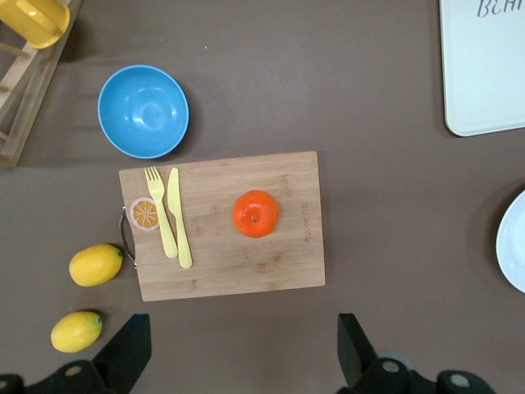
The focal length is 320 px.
> With the blue bowl at (143, 104) in the right hand and the orange at (256, 213) in the left, each pinched across its width, which hand has the smaller gap between its fingers, left arm or right arm?
left arm
> Splitting the image down the middle, would the left piece hold less or more of the plate at (511, 233) than the right piece?
less
> If a hand at the photo's centre reaches for the blue bowl at (143, 104), does it go right or left?
left
